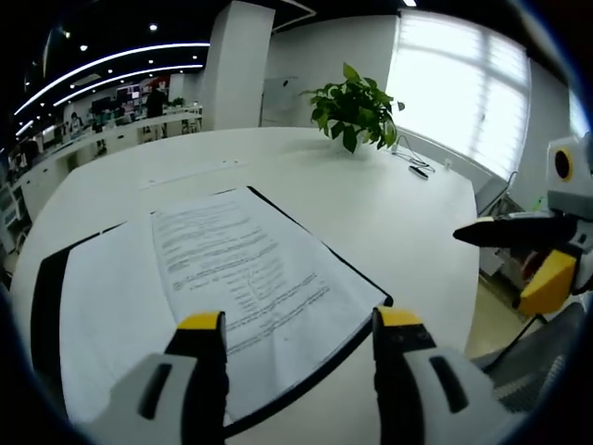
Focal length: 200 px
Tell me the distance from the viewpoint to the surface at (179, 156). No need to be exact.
Approximately 50 centimeters
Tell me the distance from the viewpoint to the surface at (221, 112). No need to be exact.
Approximately 220 centimeters
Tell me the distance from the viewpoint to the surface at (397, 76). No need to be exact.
Approximately 160 centimeters
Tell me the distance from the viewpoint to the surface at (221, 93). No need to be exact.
Approximately 203 centimeters
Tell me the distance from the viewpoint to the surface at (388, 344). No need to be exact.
Approximately 6 centimeters
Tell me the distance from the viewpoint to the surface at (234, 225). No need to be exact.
Approximately 25 centimeters
